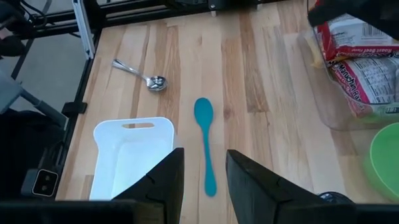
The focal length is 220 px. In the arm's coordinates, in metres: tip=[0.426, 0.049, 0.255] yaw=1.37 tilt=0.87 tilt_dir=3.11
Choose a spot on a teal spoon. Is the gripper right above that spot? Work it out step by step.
Teal spoon: pixel (205, 144)
Going straight down, the gripper lands at: (226, 210)
Gap right in the picture ≈ -0.028 m
Gap up in the picture ≈ 0.111 m
Picture right, in the arm's axes = (cos(yaw), sin(yaw)) = (cos(1.37), sin(1.37)) = (0.199, 0.980)
Picture up, in the arm's axes = (-sin(yaw), cos(yaw)) = (-0.980, 0.199)
Move = gap right × picture right + gap up × picture up = -0.028 × (0.199, 0.980) + 0.111 × (-0.980, 0.199) = (-0.114, -0.005) m
New position = tip + move = (0.426, 0.049) + (-0.114, -0.005) = (0.312, 0.044) m
Length of the move = √((-0.114)² + (-0.005)²) = 0.114 m
Lined up (within 0.02 m)? 0.114 ≥ 0.02, so no
